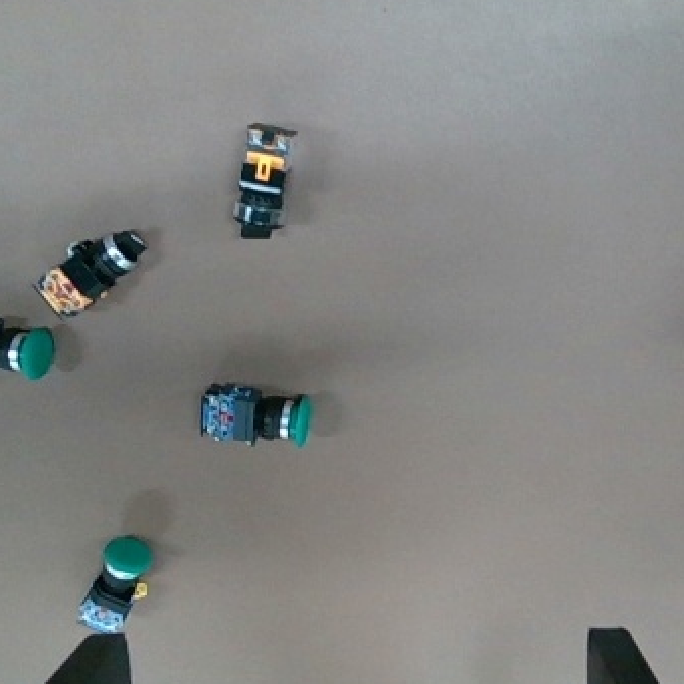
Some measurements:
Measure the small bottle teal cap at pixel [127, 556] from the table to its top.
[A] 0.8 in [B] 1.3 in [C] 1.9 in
[B]

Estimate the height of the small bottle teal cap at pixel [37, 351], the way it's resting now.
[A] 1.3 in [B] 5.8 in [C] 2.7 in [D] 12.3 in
[A]

